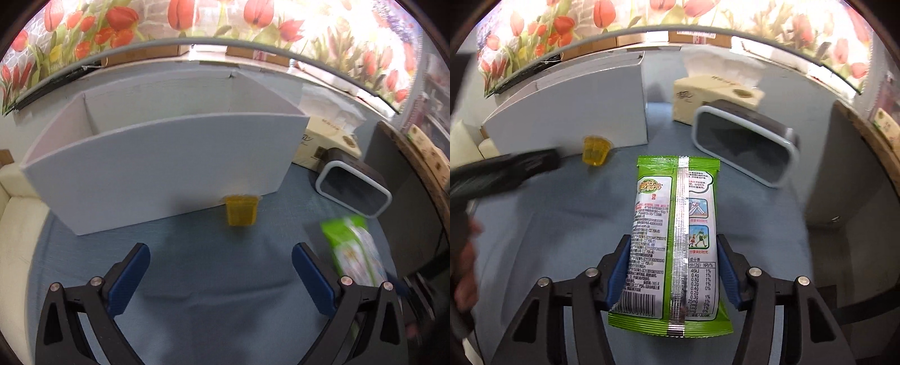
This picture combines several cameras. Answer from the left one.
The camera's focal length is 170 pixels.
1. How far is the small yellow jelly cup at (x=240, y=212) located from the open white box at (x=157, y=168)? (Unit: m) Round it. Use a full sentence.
A string stretched from the small yellow jelly cup at (x=240, y=212) to the open white box at (x=157, y=168) would measure 0.09 meters.
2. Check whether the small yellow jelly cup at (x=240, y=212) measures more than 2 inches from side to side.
No.
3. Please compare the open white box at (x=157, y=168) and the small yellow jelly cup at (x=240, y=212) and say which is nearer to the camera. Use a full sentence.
Out of the open white box at (x=157, y=168) and the small yellow jelly cup at (x=240, y=212), closest to the camera is the open white box.
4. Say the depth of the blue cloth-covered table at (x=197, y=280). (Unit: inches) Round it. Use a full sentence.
The blue cloth-covered table at (x=197, y=280) appears at a camera distance of 6 inches.
